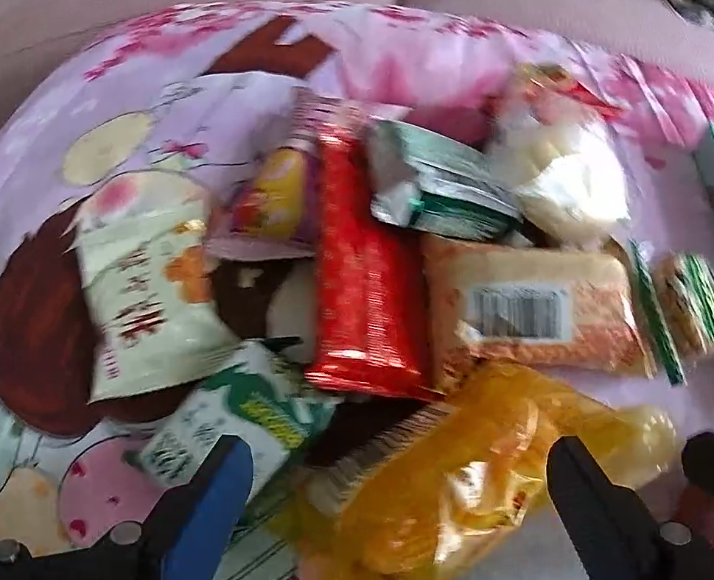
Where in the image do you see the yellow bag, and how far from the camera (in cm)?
(473, 480), 11.3 cm

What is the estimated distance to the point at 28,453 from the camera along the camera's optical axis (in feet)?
0.470

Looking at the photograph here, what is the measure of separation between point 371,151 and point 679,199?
0.658ft

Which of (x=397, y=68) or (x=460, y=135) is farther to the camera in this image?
(x=397, y=68)

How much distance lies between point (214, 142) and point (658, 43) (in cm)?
48.0

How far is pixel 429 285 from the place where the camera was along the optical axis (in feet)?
0.579

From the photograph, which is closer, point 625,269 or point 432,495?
point 432,495

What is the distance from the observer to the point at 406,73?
0.282 meters

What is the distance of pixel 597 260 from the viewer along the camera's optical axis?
160mm

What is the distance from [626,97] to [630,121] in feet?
0.122

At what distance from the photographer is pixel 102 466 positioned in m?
0.148

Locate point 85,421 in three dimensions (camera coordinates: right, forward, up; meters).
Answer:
(-0.112, 0.156, -0.051)

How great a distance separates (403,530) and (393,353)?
0.063 m

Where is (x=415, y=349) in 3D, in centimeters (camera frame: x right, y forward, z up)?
(2.1, 16.2, -2.2)

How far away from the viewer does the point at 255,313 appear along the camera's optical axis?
0.626 feet

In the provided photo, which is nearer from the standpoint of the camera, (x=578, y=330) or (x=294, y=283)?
(x=578, y=330)

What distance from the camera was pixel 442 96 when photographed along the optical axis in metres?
0.272

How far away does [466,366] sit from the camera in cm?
15.6
